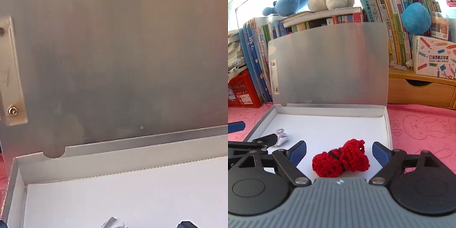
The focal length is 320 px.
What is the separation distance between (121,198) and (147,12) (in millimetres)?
166

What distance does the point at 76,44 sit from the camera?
27.9 cm

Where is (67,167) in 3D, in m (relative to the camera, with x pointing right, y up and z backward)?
(-0.041, -0.047, -0.281)

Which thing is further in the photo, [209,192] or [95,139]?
[95,139]

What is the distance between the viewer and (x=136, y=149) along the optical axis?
28.2 centimetres

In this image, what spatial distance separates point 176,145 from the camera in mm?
285

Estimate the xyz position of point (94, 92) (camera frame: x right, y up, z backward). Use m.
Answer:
(-0.017, 0.019, -0.290)

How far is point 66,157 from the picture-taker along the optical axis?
0.279 m

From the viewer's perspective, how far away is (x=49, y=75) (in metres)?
0.280

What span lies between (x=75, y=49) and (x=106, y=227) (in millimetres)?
156

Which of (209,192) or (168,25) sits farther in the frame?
(168,25)

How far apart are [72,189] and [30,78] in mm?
105

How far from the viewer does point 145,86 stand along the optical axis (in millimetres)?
294

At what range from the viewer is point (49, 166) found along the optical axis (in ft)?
0.914

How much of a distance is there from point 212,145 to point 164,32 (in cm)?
11.3

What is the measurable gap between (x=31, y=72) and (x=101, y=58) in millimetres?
64

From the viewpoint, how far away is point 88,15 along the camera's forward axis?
0.275 meters

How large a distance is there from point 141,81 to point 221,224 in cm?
14.4

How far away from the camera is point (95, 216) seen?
242mm

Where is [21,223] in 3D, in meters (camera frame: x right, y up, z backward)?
(-0.073, -0.087, -0.237)
